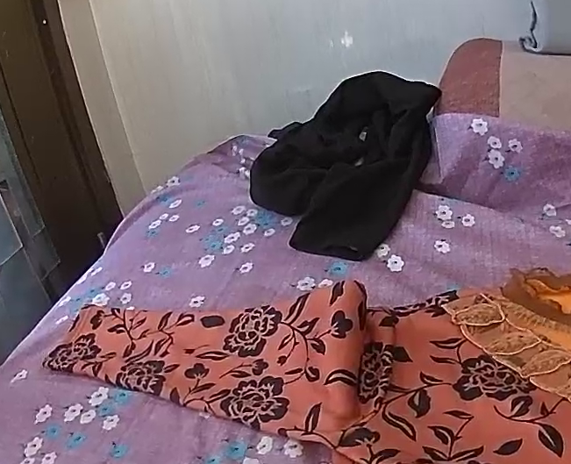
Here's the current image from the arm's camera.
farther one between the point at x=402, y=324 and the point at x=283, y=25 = point at x=283, y=25
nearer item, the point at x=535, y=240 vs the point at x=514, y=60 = point at x=535, y=240
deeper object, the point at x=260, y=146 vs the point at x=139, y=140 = point at x=139, y=140
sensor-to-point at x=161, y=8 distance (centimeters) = 114.8
